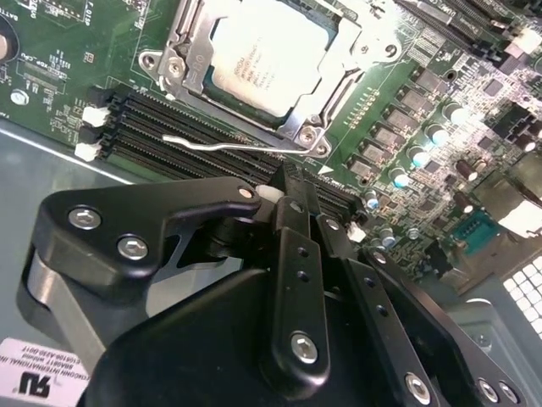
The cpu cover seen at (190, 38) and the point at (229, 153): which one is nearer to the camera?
I'd say the cpu cover seen at (190, 38).
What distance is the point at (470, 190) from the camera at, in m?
Roughly 0.191 meters.
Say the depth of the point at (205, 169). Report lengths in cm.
The camera is 18.4 centimeters from the point at (205, 169).
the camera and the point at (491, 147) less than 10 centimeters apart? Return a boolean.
False
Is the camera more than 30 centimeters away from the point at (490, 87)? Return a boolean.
False
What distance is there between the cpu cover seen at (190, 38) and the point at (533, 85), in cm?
Just about 15.9 centimeters.
